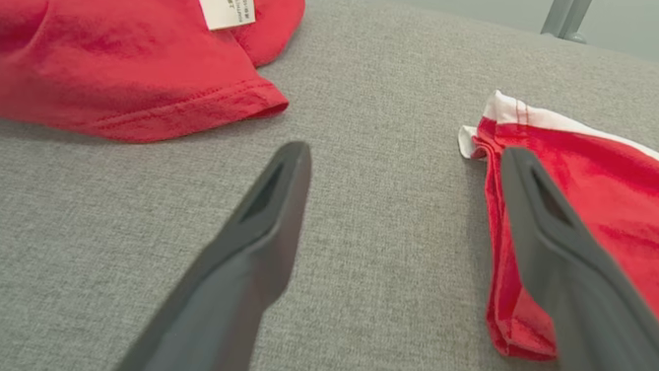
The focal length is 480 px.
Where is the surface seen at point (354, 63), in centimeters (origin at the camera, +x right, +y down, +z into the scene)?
(1.6, -7.9, 30.5)

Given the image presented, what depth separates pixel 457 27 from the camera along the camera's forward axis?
0.38 m

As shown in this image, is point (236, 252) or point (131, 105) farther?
point (131, 105)

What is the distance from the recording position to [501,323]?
0.17 meters

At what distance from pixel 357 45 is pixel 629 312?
11.31 inches

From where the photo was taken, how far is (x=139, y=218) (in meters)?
0.21

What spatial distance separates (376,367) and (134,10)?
18.5 cm

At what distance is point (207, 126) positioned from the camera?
0.783 ft

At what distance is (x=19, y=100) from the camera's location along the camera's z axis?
0.21m

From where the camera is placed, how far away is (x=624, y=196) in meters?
0.20

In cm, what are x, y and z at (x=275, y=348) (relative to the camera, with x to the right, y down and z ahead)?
(-1.8, 5.7, 18.0)

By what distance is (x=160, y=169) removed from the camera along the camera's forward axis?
22.8 centimetres

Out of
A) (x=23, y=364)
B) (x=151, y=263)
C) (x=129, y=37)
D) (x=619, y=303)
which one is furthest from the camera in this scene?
(x=129, y=37)

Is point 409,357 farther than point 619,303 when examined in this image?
Yes

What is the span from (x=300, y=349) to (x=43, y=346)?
85 mm

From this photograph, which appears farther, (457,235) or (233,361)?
(457,235)

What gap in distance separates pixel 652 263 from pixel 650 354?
0.475ft

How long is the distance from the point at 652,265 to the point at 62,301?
0.22 metres

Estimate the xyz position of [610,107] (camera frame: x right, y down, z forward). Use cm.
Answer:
(19.4, -5.3, 30.6)

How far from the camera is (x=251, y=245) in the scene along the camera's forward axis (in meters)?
0.08

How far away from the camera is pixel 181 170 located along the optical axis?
9.01 inches

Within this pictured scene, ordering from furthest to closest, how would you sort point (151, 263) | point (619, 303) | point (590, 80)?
1. point (590, 80)
2. point (151, 263)
3. point (619, 303)

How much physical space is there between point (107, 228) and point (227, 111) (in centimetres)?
7.3
